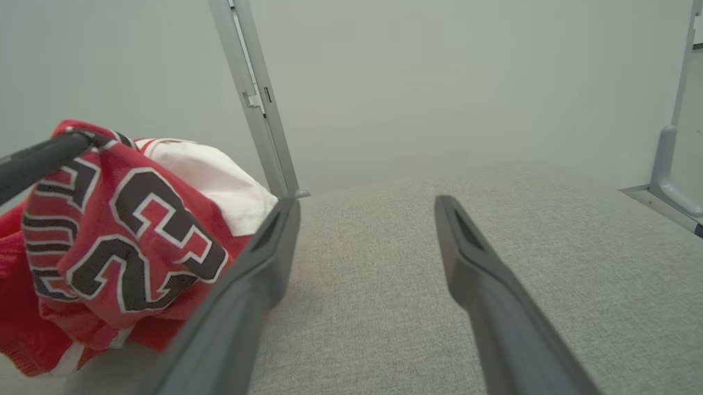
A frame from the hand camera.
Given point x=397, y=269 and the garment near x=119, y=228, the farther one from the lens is point x=397, y=269.
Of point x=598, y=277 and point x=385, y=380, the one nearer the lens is point x=385, y=380.
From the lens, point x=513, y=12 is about 28 inches away.
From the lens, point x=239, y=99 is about 29 inches away.
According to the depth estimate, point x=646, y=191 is 36 inches from the camera.
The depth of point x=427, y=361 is 10 inches.
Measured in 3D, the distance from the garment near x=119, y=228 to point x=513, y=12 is 32 inches.
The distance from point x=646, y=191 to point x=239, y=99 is 43 inches.
